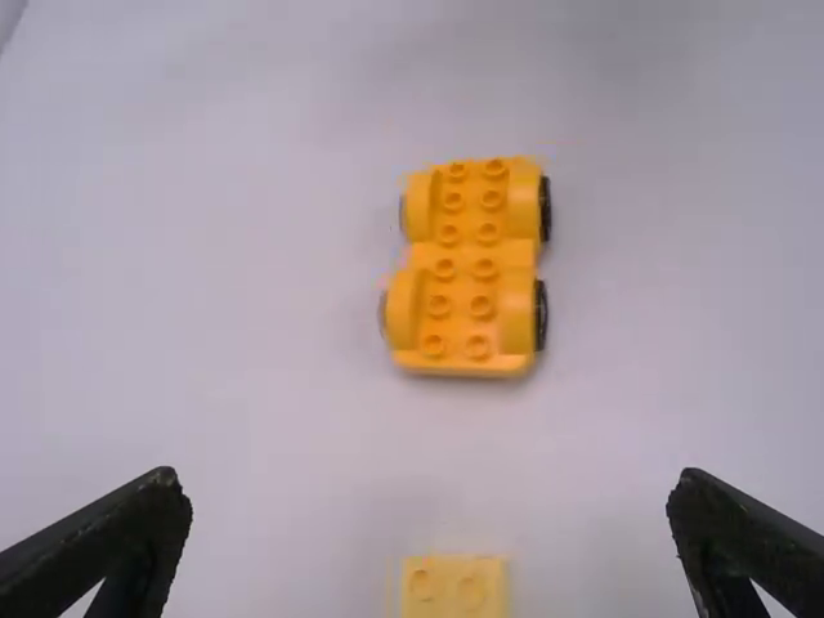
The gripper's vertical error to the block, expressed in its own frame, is 0.069 metres down.
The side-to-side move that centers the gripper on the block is 0.009 metres right.
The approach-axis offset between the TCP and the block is 0.029 metres.
